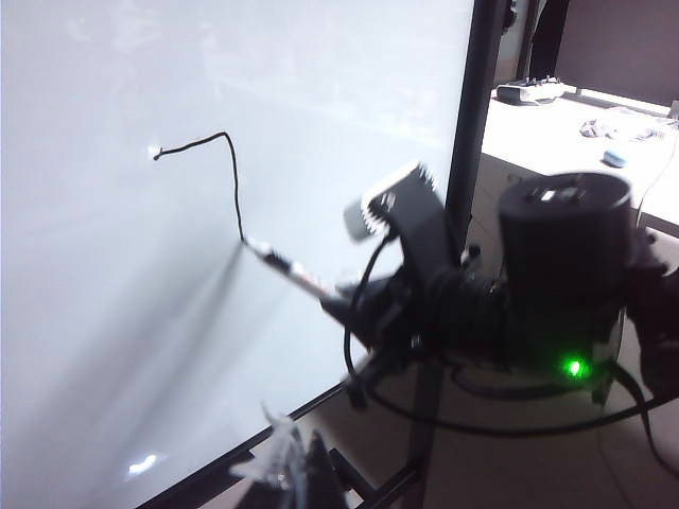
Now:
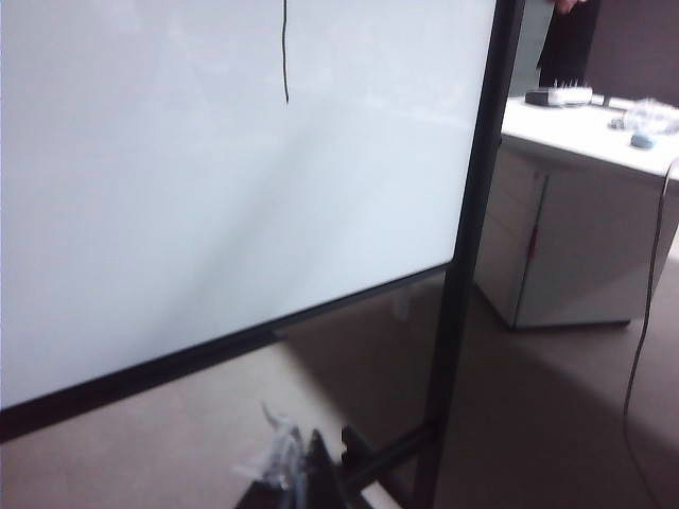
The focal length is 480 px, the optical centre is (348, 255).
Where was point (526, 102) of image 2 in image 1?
[499, 99]
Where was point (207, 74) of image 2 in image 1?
[155, 253]
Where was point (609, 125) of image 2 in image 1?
[581, 132]
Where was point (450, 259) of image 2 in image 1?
hidden
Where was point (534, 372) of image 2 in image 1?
hidden
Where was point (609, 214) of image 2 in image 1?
hidden
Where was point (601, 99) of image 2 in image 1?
[573, 90]
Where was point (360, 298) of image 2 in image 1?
[336, 392]
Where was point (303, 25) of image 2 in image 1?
[257, 177]
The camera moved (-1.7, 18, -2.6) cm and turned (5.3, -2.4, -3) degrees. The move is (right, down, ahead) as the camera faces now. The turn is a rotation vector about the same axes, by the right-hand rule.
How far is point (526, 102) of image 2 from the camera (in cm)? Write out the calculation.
Same point in image 1: (499, 99)
Lens distortion: small
Without the rotation = (499, 99) rotated by (-5.3, 2.4, 3) degrees = (524, 153)
Shift in y = 153 − 102 = 51 px
Pixels from centre = 153 − 255 = -102 px
Depth = (focal length × move down − pixels from centre × move ahead) / shift = (480 × 18 − (-102) × (-2.6)) / 51 = (8640 − 265.2) / 51 = 8374.8 / 51 = 164.2 cm
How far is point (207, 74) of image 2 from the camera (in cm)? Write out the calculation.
Same point in image 1: (155, 253)
Lens distortion: small
Without the rotation = (155, 253) rotated by (-5.3, 2.4, 3) degrees = (177, 288)
Shift in y = 288 − 74 = 214 px
Pixels from centre = 288 − 255 = 33 px
Depth = (focal length × move down − pixels from centre × move ahead) / shift = (480 × 18 − 33 × (-2.6)) / 214 = (8640 − (-85.8)) / 214 = 8725.8 / 214 = 40.8 cm
